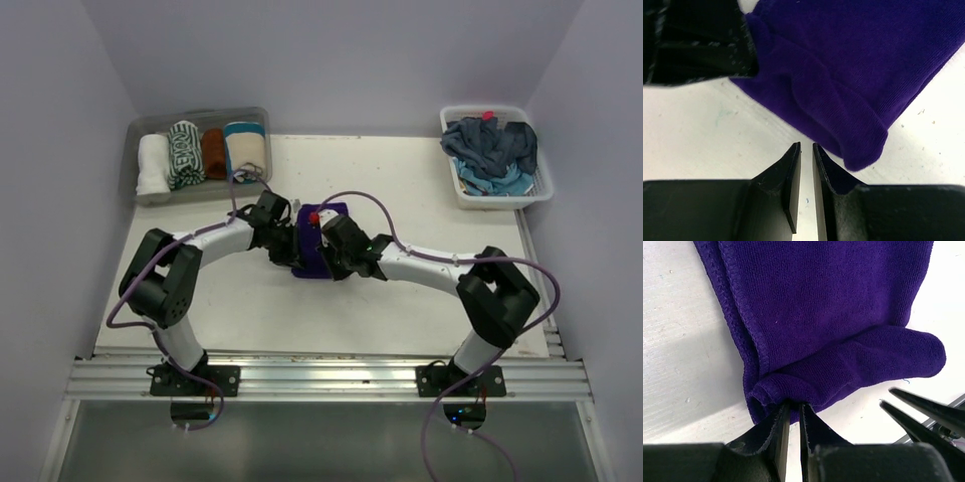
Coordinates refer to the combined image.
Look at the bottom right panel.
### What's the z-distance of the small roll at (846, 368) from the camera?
0.153 metres

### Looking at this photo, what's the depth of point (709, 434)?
0.153 metres

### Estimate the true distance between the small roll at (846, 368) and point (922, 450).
0.121 metres

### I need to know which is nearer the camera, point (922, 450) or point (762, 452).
point (922, 450)

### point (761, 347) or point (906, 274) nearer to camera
point (761, 347)

